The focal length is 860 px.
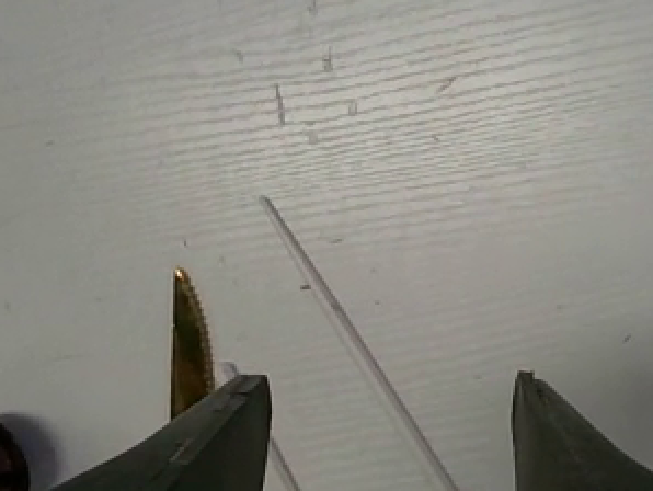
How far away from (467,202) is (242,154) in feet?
0.289

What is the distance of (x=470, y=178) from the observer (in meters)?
0.312

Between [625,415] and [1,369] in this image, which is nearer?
[625,415]

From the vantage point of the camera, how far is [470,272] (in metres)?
0.313

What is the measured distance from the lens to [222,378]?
0.340m

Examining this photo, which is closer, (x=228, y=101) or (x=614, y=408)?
(x=614, y=408)

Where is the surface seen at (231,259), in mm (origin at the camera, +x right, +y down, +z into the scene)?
(-36, 6, 338)

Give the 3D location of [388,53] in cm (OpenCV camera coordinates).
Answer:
(2.3, -7.0, 31.8)

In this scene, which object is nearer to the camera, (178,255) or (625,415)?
(625,415)

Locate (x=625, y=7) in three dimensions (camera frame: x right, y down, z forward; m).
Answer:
(0.104, -0.083, 0.295)

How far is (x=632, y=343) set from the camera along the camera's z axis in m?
0.298

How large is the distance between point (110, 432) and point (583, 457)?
284mm

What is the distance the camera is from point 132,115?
13.64 inches

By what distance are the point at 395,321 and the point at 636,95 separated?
0.390 ft

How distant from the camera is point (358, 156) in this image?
1.059 ft

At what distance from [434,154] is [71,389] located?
0.175 metres

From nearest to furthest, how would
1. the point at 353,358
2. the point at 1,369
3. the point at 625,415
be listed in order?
the point at 625,415 → the point at 353,358 → the point at 1,369

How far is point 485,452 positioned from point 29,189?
8.20 inches

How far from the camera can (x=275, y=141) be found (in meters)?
0.331

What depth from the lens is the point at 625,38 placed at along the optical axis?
0.968ft

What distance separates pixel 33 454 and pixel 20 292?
67 millimetres

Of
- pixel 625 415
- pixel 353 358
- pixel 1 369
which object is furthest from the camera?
pixel 1 369

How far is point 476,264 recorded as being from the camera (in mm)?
312
